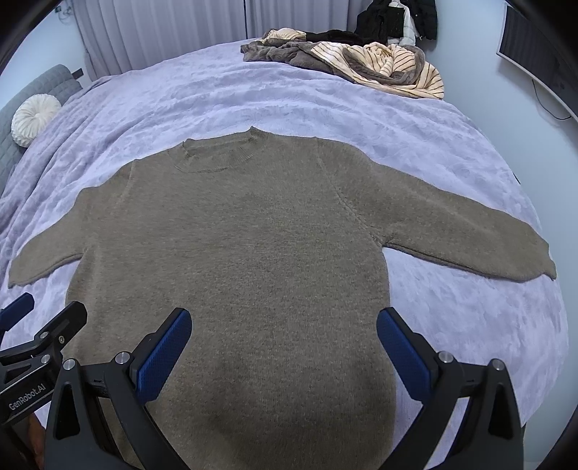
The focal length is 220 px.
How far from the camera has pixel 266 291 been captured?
0.203 m

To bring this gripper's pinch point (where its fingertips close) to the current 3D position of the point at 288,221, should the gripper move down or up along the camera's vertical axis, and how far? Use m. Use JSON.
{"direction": "up", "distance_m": 0.065}

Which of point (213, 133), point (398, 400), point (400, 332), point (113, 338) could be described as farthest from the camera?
point (213, 133)

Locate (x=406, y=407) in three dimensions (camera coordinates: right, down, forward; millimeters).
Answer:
(111, 144, 136)

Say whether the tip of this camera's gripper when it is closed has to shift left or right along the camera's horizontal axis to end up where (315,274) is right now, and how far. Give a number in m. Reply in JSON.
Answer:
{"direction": "right", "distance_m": 0.030}

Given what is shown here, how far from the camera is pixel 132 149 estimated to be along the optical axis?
1.179 feet

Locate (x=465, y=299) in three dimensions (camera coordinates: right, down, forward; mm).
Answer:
(206, 60, 182)

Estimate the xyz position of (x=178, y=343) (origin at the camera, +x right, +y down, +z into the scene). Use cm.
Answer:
(-5.2, 4.8, 9.4)

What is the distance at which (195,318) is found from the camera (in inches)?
7.50

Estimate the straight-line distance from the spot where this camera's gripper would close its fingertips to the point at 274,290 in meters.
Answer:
0.075

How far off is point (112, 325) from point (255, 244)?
19.2 centimetres

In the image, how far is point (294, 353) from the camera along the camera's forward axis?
172 mm

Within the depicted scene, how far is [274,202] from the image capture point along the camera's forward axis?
0.263 m

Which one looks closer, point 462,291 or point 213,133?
point 462,291

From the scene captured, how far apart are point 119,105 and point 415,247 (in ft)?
3.432

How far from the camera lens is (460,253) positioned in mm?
206

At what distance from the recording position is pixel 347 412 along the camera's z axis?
0.454 ft

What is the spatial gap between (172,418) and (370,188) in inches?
13.05

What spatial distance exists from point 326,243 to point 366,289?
2.52 inches

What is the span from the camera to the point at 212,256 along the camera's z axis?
0.227m

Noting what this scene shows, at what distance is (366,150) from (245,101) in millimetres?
277

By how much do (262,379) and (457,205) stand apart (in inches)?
13.02

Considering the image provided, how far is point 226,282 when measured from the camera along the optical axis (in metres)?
0.209

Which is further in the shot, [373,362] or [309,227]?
[309,227]

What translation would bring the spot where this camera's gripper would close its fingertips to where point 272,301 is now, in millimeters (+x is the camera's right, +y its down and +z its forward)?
(-10, 13, 68)

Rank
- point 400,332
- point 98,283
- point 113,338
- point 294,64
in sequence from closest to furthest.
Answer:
point 400,332 → point 113,338 → point 98,283 → point 294,64

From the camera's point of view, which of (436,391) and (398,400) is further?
(398,400)
